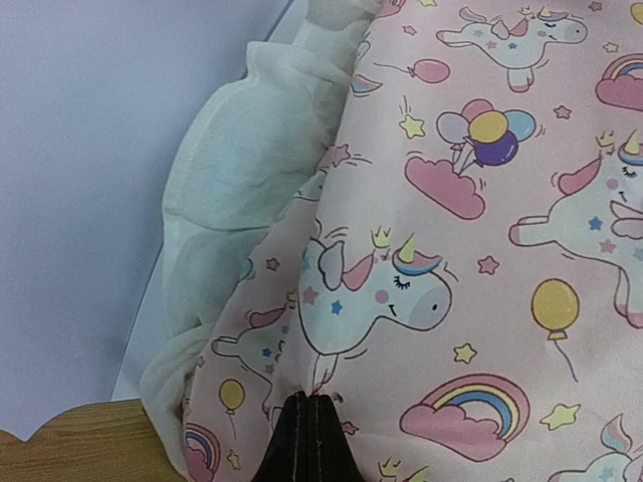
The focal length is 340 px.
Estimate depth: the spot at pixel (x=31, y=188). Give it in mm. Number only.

243

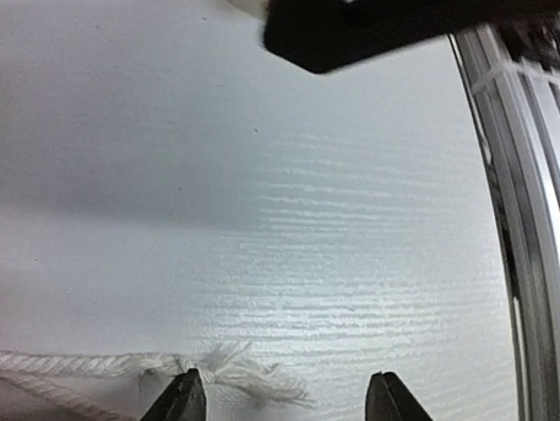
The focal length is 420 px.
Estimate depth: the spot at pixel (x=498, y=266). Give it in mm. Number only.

165

